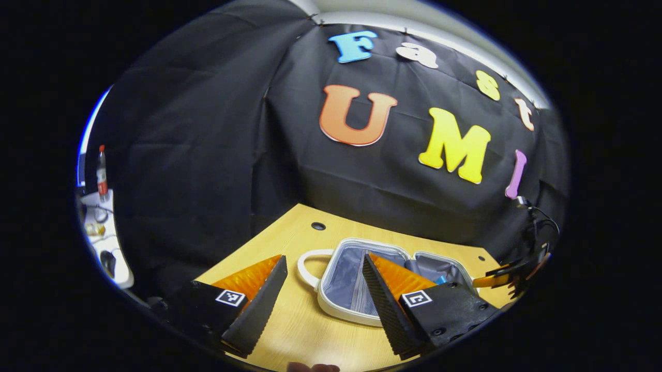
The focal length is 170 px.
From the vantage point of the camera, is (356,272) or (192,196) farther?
(192,196)

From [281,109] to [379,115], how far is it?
406mm

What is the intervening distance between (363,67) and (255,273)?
84.8cm

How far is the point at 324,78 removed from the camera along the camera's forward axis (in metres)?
0.582

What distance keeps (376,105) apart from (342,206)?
0.505 meters

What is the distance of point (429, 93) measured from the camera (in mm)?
511

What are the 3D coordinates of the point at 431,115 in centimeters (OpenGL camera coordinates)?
(42.3, 34.3, -53.0)

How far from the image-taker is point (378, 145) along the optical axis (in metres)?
0.602

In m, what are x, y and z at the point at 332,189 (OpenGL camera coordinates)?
(0.007, -0.009, -0.674)

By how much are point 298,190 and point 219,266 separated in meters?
0.505

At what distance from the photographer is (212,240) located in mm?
561

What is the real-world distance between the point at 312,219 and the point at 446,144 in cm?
64.0

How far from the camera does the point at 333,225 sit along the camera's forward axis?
57.4 centimetres

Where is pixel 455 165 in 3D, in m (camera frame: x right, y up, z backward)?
(0.534, 0.111, -0.545)

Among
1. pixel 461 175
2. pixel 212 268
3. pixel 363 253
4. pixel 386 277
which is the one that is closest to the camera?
pixel 386 277

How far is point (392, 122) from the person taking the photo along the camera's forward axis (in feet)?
1.881

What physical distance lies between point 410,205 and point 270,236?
1.777 feet

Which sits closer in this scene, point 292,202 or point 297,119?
point 297,119

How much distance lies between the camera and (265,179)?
68.8cm

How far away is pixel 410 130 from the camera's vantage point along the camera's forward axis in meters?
0.565

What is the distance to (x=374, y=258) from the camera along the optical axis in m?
0.131

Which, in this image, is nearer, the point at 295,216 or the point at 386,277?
the point at 386,277

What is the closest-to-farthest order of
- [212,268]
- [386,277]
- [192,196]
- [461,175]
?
[386,277], [212,268], [192,196], [461,175]
